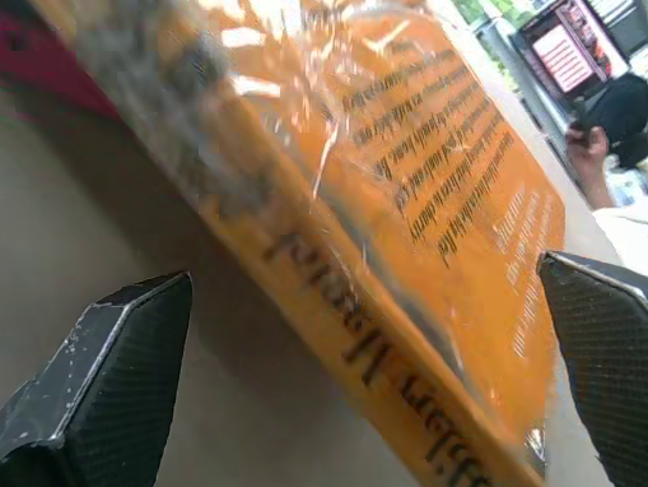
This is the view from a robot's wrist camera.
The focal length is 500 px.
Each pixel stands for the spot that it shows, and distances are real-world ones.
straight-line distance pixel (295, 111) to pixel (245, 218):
0.022 m.
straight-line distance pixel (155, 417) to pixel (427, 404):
0.046 m.
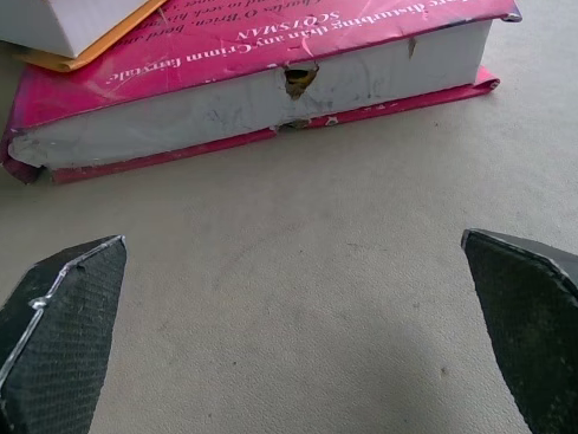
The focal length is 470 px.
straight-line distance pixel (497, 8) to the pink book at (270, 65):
0.071 m.
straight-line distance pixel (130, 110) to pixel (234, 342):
0.075 m.
